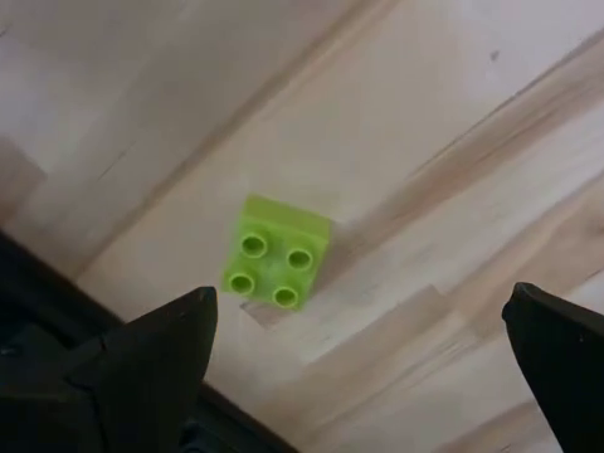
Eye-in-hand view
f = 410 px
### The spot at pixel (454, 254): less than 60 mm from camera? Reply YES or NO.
NO

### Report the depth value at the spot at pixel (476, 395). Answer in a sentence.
It's 191 mm away.

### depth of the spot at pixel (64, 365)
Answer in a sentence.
The spot at pixel (64, 365) sits about 66 mm away.

